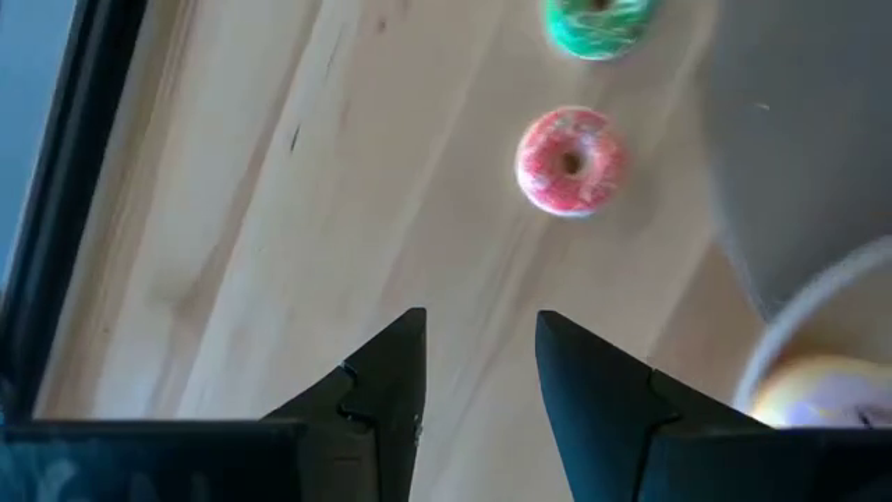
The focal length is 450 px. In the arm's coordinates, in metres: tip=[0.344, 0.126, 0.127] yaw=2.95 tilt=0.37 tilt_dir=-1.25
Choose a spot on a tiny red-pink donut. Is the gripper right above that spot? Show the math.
Tiny red-pink donut: pixel (572, 161)
Where the gripper would land: (515, 286)
Gap right in the picture ~ 0.025 m
Gap up in the picture ~ 0.059 m
Picture right, in the arm's axes = (cos(yaw), sin(yaw)) = (cos(2.95), sin(2.95)) = (-0.982, 0.190)
Picture up, in the arm's axes = (-sin(yaw), cos(yaw)) = (-0.190, -0.982)
Move = gap right * picture right + gap up * picture up = 0.025 * (-0.982, 0.190) + 0.059 * (-0.190, -0.982) = (-0.036, -0.053) m
Target = tip + move = (0.344, 0.126) + (-0.036, -0.053) = (0.308, 0.073) m
Distance to move = sqrt((-0.036)**2 + (-0.053)**2) = 0.064 m
Lined up (within 0.02 m)? 0.064 >= 0.02, so no
